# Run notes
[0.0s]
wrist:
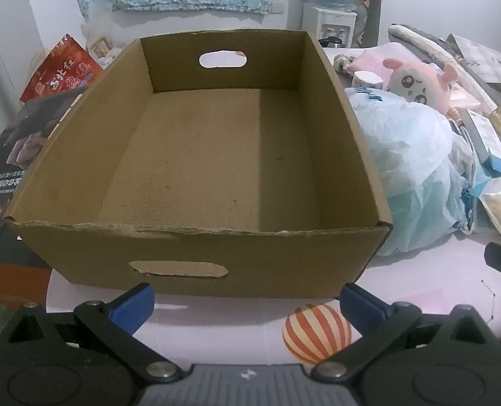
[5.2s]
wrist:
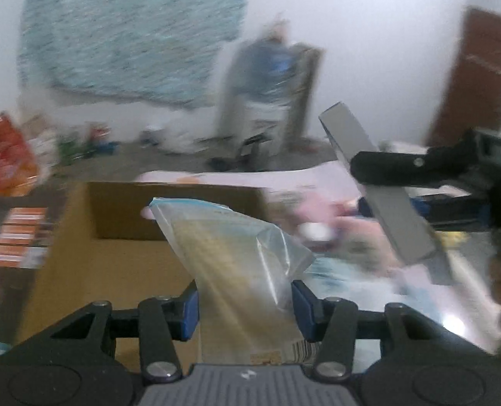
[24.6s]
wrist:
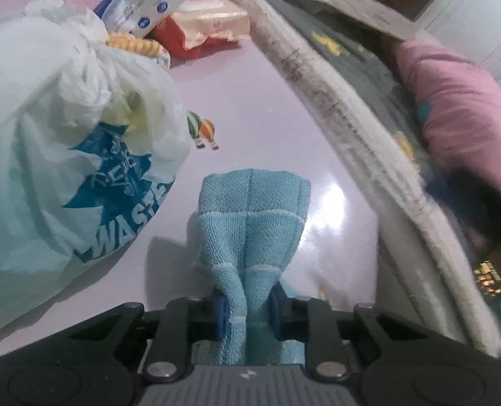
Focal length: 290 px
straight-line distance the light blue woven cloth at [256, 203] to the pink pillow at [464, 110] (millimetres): 437
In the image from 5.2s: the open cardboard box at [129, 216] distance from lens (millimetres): 410
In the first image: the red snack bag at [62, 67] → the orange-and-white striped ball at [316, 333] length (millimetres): 1508
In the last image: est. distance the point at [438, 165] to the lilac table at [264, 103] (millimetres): 304
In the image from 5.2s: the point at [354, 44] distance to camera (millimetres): 1763
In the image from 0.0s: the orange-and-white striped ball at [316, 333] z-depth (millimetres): 230
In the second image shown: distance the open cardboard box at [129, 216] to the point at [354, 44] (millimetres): 2020
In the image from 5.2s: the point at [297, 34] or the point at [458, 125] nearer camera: point at [297, 34]
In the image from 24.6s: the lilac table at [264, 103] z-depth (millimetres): 310
